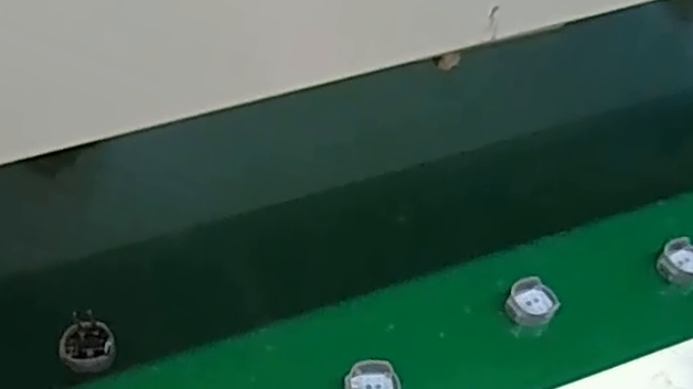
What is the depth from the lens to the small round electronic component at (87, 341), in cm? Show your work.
Opposite edges: (88, 309), (88, 373)
Actual size across the line of sight ≈ 3.6 cm
Size in pixels = 373 - 309 = 64 px
Focal length ≈ 770 px
Distance from the camera = focal length · actual size / size in pixels = 770 · 3.6 / 64 = 43.3 cm
